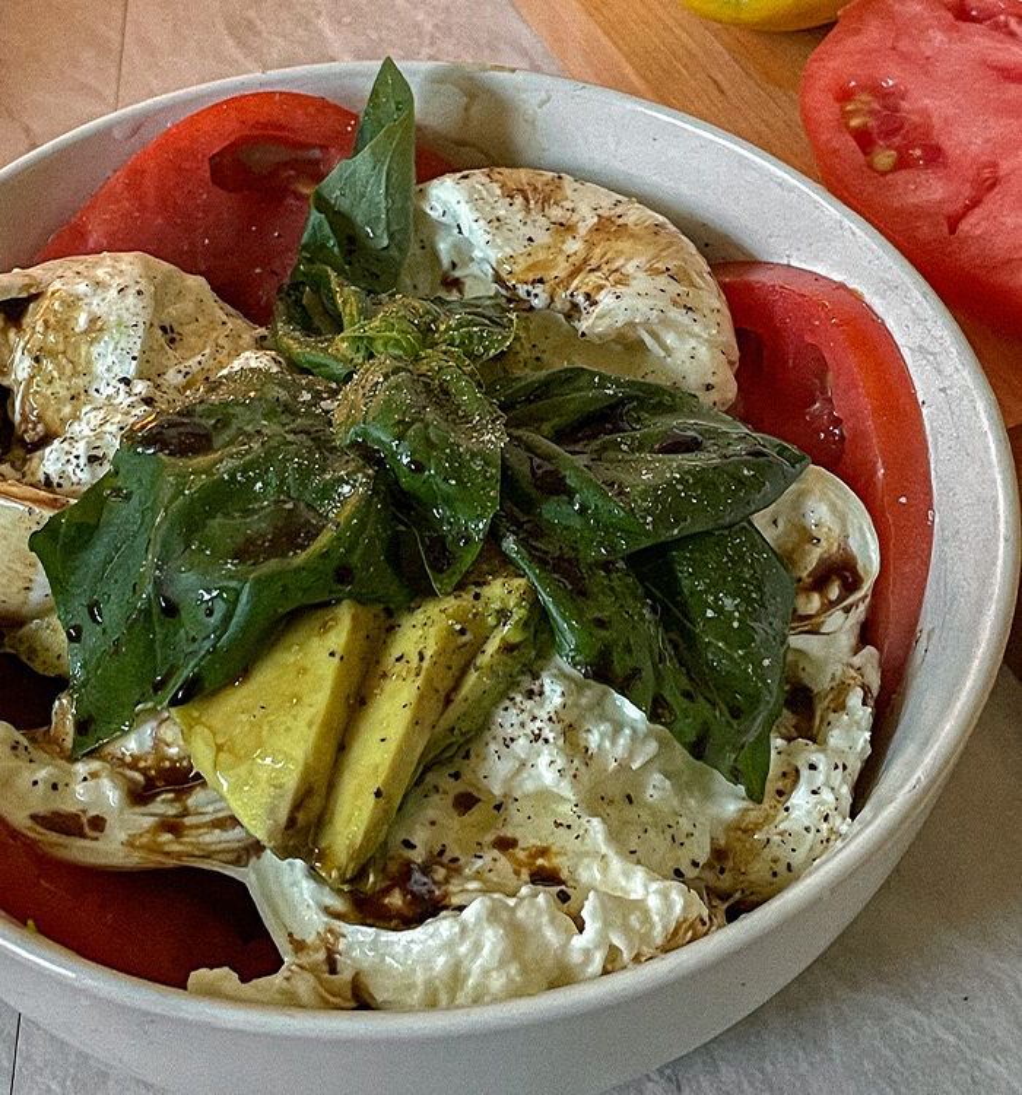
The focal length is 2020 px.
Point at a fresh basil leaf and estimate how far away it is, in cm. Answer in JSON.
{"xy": [215, 545], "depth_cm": 28.3}
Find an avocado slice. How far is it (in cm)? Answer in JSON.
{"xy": [418, 710], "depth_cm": 28.2}
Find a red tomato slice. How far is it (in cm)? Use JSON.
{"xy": [841, 421], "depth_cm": 35.4}
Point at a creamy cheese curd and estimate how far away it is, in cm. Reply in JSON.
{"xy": [587, 825], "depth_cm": 29.5}
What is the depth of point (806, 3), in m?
0.436
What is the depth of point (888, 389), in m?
0.348
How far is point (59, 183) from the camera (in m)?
0.378
